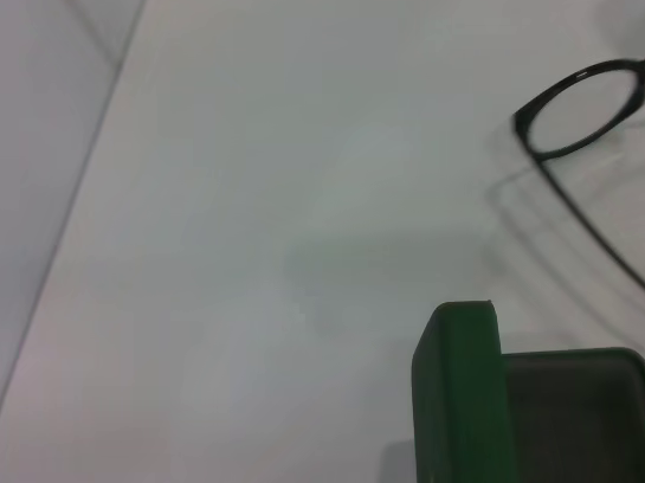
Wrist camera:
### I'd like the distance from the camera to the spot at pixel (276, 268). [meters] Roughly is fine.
0.38 metres

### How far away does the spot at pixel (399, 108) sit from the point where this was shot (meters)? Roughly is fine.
0.41 metres

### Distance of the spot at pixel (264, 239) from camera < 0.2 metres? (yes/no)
no

